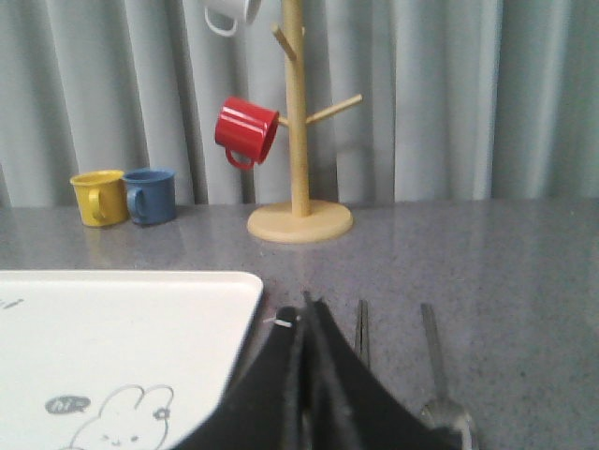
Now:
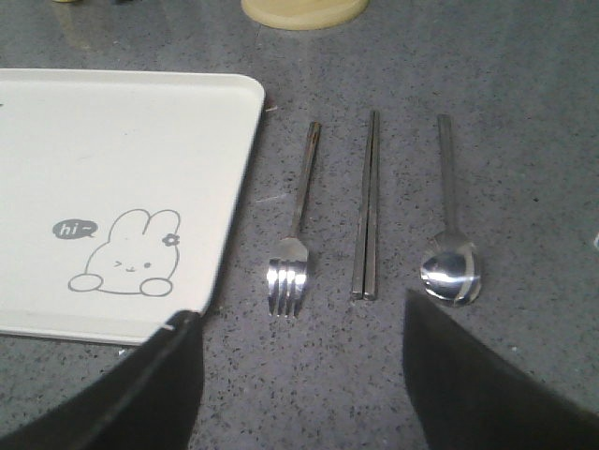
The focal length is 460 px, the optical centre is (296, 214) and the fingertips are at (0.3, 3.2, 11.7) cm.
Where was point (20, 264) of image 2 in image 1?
[6, 438]
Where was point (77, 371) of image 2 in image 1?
out of view
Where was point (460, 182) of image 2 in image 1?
[448, 359]
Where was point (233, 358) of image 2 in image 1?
out of view
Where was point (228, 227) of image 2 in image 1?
[220, 400]
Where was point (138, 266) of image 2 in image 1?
[124, 440]
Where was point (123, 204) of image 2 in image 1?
[118, 382]
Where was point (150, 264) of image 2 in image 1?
[137, 438]
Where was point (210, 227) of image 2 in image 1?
[202, 401]
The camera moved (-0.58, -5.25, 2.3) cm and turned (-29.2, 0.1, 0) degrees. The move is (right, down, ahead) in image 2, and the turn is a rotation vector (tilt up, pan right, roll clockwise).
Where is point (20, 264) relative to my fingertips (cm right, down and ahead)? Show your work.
Same point in image 1: (6, 438)
Lens distortion: small
Corrected for the turn = (6, 438) rotated by (29.2, -0.1, 0) degrees = (34, 188)
Shift in y = 188 - 264 = -76 px
Pixels from centre = 188 - 214 = -26 px
Depth = (focal length * move down - pixels from centre * move ahead) / shift = (460 * (-5.25) - (-26) * 2.3) / (-76) = (-2415 - (-59.8)) / (-76) = -2355.2 / (-76) = 31.0 cm
Right of the camera ≈ -18.4 cm
Down from the camera ≈ 3.4 cm
Offset = (right, down, depth) - fingertips = (-18.4, 3.4, 31.0) - (0.3, 3.2, 11.7) = (-18.7, 0.2, 19.3) cm
Between the fingers? no
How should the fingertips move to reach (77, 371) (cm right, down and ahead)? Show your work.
Same point in image 1: out of view, so can't triangulate
Depth ≈ 25.9 cm
Right of the camera = (x - centre x) * depth / focal length = (77 - 296) * 25.9 / 460 = -12.3 cm
Down from the camera = (y - centre y) * depth / focal length = (371 - 214) * 25.9 / 460 = 8.8 cm
Offset = (right, down, depth) - fingertips = (-12.3, 8.8, 25.9) - (0.3, 3.2, 11.7) = (-12.6, 5.6, 14.2) cm
Between the fingers? no
